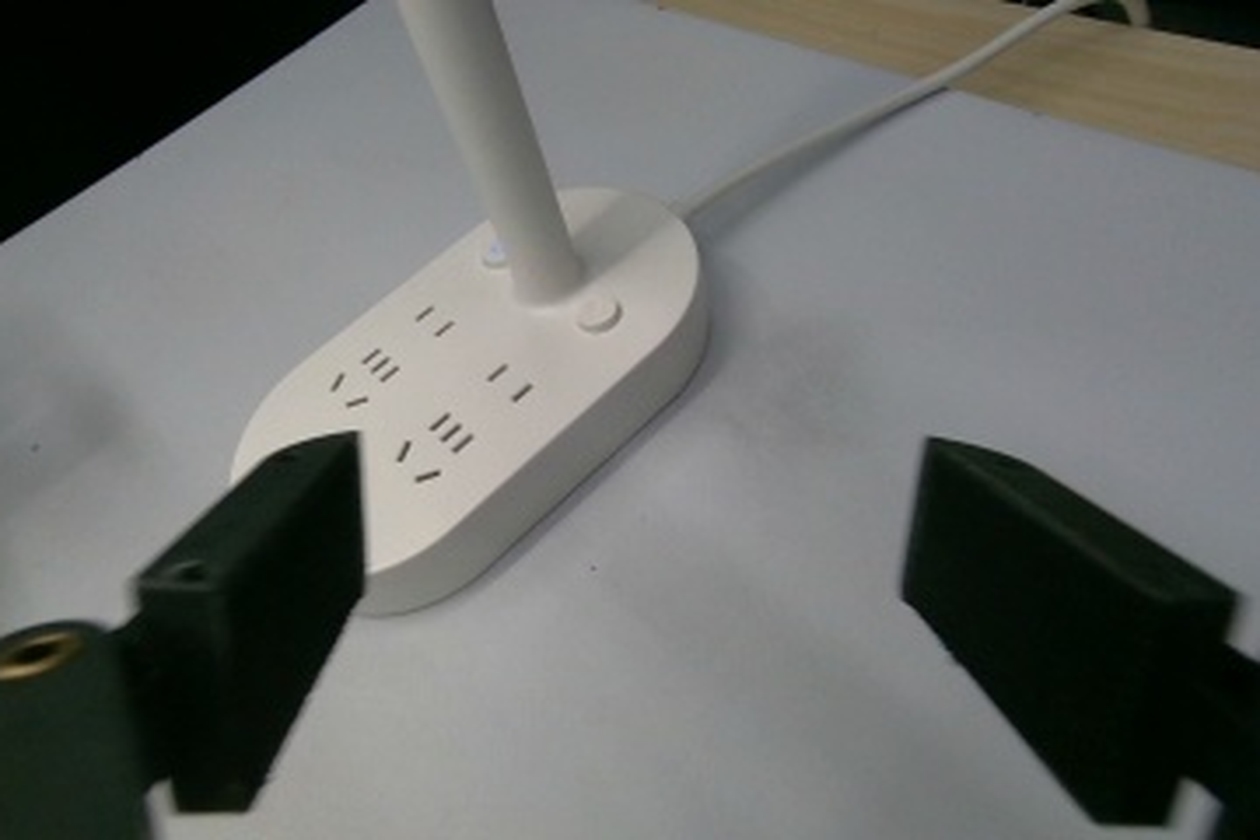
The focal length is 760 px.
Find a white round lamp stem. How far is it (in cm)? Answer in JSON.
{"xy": [540, 257], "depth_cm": 24.1}
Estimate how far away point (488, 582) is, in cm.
23.8
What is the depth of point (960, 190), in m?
0.279
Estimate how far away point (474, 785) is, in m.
0.204
